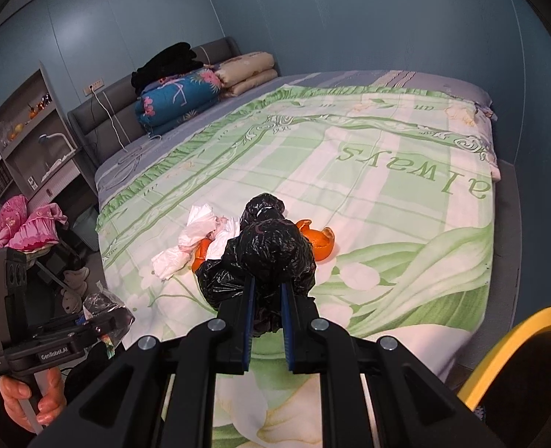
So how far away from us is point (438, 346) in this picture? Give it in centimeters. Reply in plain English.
16.5 centimetres or so.
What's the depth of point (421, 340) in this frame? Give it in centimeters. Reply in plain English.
It's 17.9 centimetres away.
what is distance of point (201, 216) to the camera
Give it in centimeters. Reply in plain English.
About 35.2 centimetres.
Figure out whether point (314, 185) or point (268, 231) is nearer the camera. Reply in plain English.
I'd say point (268, 231).
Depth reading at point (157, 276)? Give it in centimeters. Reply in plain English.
Point (157, 276) sits about 36.3 centimetres away.
